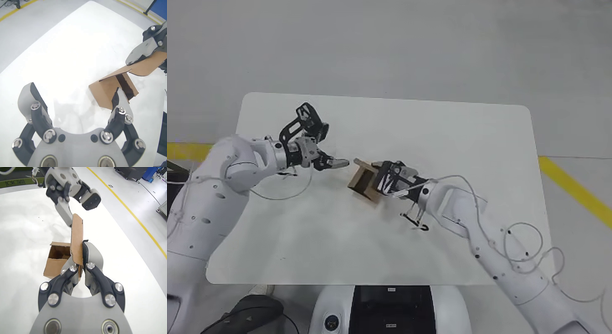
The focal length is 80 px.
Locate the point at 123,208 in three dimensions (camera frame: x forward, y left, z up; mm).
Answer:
(1675, -896, 965)

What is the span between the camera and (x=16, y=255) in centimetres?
24.0

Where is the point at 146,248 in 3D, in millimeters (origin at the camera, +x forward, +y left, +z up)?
(1332, -1128, 29)

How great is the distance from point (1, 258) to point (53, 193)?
0.852 ft

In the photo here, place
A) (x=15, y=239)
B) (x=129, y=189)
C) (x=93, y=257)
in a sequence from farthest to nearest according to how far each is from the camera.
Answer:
(x=129, y=189)
(x=15, y=239)
(x=93, y=257)

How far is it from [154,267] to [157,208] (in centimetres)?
235.6

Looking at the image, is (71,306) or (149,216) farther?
(149,216)

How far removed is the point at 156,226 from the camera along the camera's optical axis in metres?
1.763

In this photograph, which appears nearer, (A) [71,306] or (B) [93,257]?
(A) [71,306]

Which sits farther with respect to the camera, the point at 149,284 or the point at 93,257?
the point at 149,284

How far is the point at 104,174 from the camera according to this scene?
7.325 feet

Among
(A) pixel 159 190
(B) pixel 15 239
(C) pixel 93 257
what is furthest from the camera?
(A) pixel 159 190

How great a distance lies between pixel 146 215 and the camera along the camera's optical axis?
185.5 centimetres

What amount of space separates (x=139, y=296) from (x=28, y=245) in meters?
0.443

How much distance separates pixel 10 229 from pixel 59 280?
1.087 ft

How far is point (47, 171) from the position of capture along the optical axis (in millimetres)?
139

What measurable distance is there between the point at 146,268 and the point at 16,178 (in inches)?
47.59

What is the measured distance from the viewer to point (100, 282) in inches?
2.74

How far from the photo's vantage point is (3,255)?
0.756 feet

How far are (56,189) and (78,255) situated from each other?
14.1 cm

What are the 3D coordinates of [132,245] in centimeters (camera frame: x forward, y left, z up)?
(35.6, -23.0, 2.4)

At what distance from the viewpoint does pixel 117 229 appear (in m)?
0.374

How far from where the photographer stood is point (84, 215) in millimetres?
361
